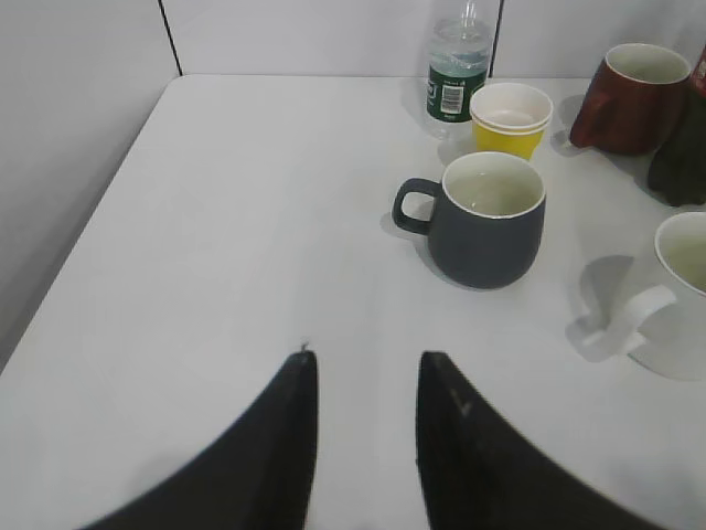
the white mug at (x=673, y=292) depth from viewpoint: 34.9 cm
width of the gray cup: 10.4 cm
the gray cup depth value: 38.2 cm
